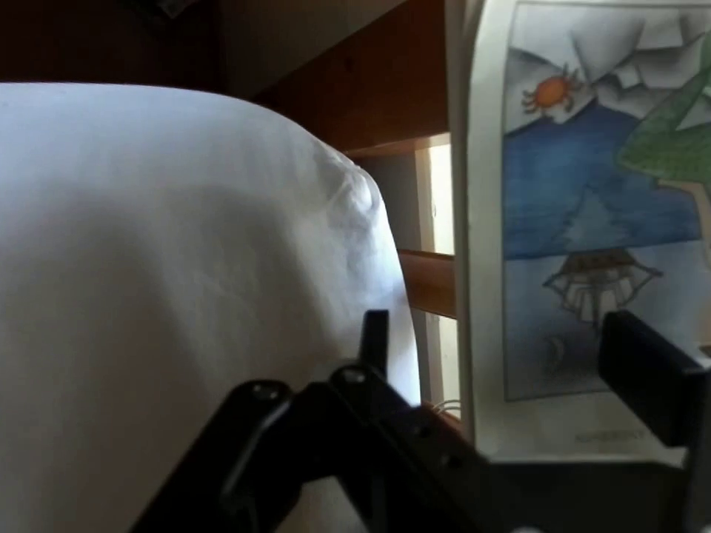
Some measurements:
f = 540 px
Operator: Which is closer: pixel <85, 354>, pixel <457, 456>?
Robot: pixel <457, 456>
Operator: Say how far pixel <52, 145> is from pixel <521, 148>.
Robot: about 17.9 cm
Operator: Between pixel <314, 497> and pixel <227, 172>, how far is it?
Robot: about 16.0 cm
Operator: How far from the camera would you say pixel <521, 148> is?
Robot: about 15.8 cm
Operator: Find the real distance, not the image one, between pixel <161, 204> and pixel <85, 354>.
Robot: about 6.5 cm
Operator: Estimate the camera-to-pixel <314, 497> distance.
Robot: about 26.5 cm
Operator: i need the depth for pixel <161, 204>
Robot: about 23.0 cm
